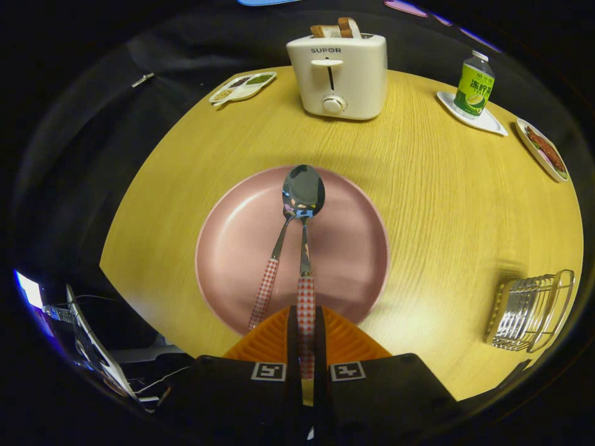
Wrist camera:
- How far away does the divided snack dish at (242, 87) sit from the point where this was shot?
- 40.1 cm
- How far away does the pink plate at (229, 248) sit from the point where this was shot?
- 22.1 cm
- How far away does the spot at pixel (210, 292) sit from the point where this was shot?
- 19.4 cm
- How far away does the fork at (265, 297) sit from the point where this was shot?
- 18.6 cm
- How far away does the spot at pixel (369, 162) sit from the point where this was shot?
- 23.8 cm
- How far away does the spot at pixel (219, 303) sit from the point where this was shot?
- 18.9 cm
